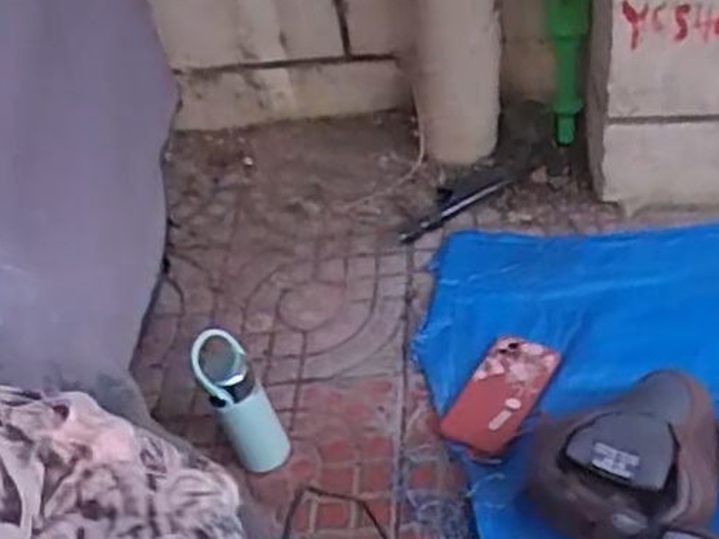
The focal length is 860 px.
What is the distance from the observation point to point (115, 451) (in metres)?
0.304

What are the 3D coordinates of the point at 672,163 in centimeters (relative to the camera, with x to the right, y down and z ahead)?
(42.4, -14.3, 113.4)

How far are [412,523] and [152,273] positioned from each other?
0.513 m

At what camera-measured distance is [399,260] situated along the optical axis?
1209 mm

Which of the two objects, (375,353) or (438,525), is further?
(375,353)

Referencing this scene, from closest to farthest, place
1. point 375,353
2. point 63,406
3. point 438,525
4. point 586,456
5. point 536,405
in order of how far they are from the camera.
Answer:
point 63,406 → point 586,456 → point 438,525 → point 536,405 → point 375,353

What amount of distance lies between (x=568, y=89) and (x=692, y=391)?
59.0 cm

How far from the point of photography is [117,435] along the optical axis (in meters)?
0.312

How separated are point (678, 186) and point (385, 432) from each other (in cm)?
54.1

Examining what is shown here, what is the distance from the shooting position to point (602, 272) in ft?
3.597

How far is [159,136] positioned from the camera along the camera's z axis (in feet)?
4.396

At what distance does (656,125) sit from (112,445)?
960 mm

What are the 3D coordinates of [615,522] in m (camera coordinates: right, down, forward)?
(0.224, 0.221, 0.716)

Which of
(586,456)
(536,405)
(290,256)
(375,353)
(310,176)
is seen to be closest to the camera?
(586,456)

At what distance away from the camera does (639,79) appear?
1067 millimetres

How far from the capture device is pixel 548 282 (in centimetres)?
110.5

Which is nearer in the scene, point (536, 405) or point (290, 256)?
point (536, 405)

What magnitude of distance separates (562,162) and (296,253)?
1.425 feet

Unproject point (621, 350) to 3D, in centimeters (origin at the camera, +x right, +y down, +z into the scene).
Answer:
(31.0, 9.6, 98.3)

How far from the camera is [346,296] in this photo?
46.67 inches

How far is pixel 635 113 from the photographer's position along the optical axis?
1.098 metres

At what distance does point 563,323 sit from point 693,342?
0.160 metres

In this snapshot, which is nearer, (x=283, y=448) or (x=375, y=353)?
(x=283, y=448)
